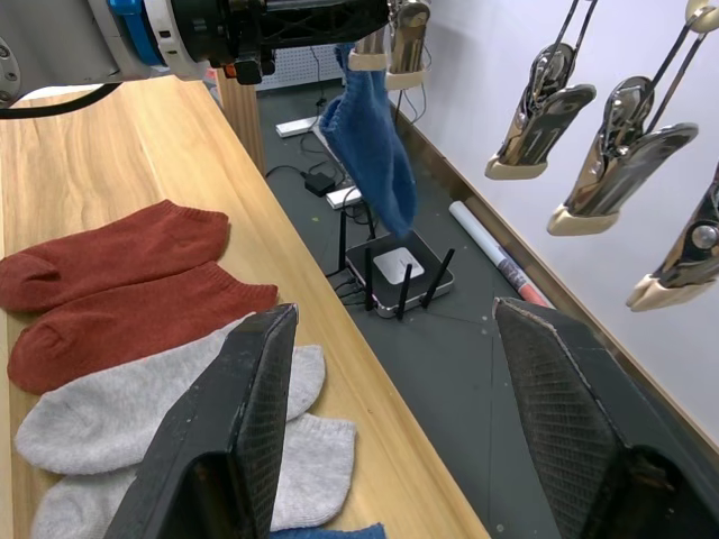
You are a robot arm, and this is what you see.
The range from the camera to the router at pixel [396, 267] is 114.9 cm.
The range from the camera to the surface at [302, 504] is 26.0 cm.
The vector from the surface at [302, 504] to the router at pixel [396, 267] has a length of 90.8 cm.
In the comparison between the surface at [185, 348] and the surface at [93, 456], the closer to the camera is the surface at [93, 456].
